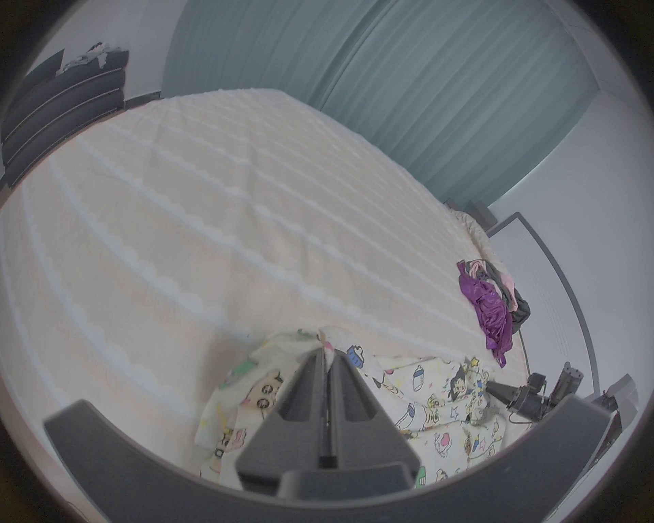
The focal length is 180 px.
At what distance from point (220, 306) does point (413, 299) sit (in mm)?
310

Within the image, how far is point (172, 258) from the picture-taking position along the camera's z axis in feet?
0.48

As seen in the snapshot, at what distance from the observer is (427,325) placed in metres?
0.29

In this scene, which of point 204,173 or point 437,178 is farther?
point 437,178

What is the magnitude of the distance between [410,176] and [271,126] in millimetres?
897

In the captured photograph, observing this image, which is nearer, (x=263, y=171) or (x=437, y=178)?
(x=263, y=171)

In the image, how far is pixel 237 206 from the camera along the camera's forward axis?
0.732 feet

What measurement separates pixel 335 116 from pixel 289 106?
60.7cm

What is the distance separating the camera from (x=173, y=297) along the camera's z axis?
130mm

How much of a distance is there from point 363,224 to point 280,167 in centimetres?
20.5

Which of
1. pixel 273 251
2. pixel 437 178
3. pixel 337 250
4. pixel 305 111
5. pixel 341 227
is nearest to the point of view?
pixel 273 251

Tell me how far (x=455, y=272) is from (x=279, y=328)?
23.75 inches

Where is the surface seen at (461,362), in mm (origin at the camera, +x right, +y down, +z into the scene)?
(284, 212, 286)

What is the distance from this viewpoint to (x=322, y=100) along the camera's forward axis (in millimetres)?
1002

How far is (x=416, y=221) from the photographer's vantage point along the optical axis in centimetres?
55.9

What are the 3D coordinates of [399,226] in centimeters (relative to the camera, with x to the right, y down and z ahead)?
(19.5, -9.3, 45.2)

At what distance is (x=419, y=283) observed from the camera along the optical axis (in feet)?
1.16

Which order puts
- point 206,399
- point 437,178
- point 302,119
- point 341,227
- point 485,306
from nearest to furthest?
1. point 206,399
2. point 341,227
3. point 485,306
4. point 302,119
5. point 437,178

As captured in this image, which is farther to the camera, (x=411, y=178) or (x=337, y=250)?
(x=411, y=178)

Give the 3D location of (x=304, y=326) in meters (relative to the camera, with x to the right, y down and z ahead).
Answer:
(-0.023, 0.070, 0.184)

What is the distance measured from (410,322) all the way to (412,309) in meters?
0.03

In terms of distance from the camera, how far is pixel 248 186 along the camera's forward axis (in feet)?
0.83

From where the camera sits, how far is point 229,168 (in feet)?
0.83
